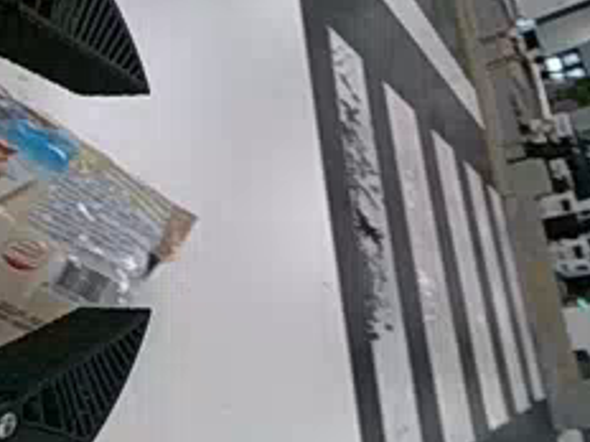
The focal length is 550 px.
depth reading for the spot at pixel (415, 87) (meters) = 4.2
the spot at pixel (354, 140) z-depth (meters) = 2.8
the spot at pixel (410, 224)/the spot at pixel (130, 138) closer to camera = spot at pixel (130, 138)
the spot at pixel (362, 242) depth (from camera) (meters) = 2.6
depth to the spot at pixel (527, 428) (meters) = 4.7
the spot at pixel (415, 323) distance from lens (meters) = 2.9
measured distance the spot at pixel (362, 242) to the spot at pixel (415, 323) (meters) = 0.7
